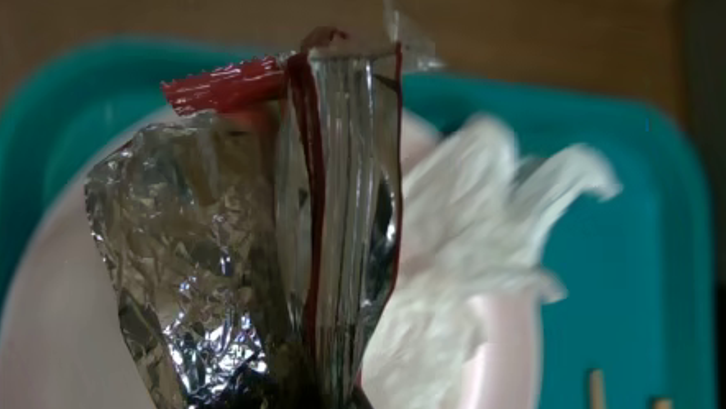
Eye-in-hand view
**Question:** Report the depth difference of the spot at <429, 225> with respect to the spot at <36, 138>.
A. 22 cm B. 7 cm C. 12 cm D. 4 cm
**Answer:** D. 4 cm

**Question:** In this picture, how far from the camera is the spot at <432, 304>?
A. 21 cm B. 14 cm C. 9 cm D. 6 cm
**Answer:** A. 21 cm

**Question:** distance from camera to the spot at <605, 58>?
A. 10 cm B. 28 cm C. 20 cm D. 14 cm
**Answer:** B. 28 cm

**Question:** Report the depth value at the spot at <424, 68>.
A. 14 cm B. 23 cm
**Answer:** B. 23 cm

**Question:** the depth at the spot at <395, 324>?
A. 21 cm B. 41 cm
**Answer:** A. 21 cm

